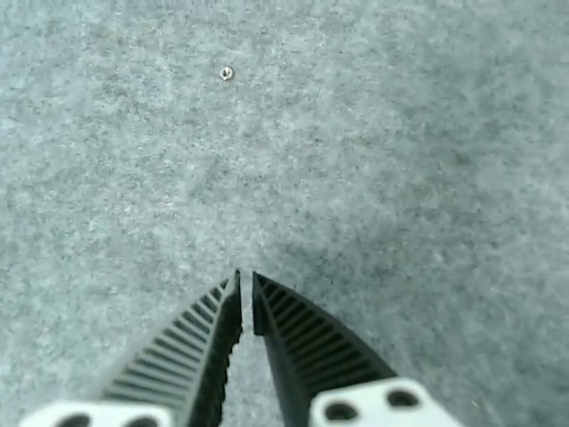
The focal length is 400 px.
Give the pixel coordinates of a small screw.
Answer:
(227, 74)

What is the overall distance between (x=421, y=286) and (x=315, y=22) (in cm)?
11.6

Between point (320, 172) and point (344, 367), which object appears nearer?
point (344, 367)

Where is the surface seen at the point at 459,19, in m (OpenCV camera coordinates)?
(0.073, -0.081, 0.167)

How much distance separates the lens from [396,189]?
15.8 cm

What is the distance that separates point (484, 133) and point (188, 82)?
0.12 metres

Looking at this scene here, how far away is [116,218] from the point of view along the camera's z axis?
0.524 ft

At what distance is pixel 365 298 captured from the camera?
0.15 meters

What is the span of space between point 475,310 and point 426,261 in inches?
0.98

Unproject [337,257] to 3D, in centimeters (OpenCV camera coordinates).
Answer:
(2.1, 1.7, 15.4)

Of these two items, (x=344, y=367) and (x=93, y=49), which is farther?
(x=93, y=49)

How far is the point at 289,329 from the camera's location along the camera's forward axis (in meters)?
0.10

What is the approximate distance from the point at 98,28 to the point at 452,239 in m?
0.17

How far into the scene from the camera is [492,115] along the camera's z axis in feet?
0.53

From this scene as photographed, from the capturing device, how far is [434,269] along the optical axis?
153 millimetres

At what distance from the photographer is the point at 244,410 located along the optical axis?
0.15m

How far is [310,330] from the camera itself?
0.317 ft
